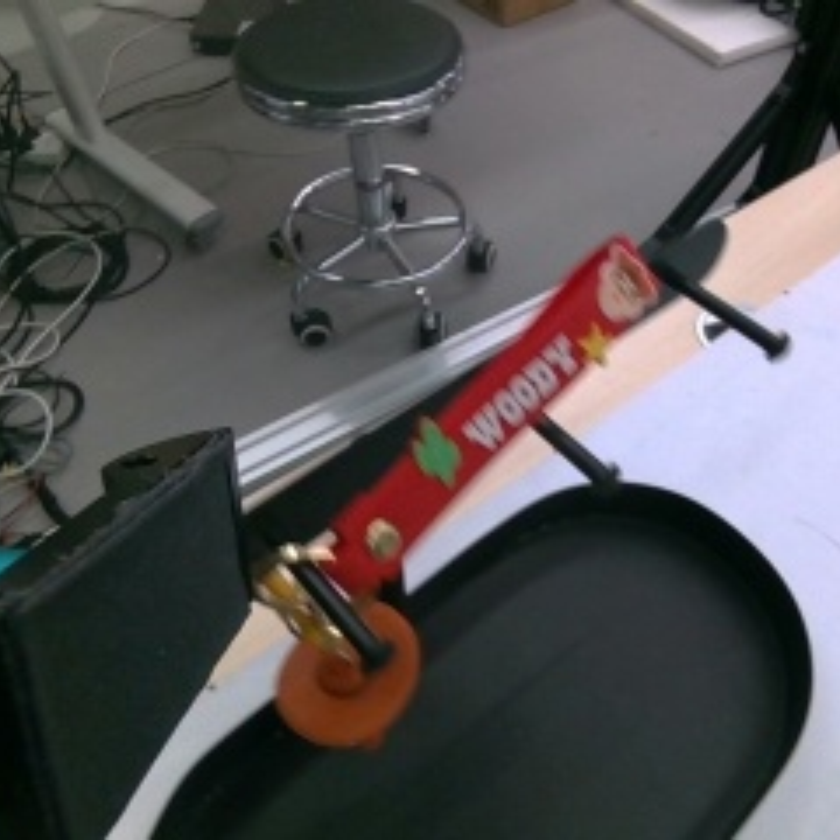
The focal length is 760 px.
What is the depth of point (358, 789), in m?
0.302
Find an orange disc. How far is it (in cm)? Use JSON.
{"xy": [348, 694], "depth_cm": 21.0}
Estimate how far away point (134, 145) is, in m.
1.611
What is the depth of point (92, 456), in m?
1.142
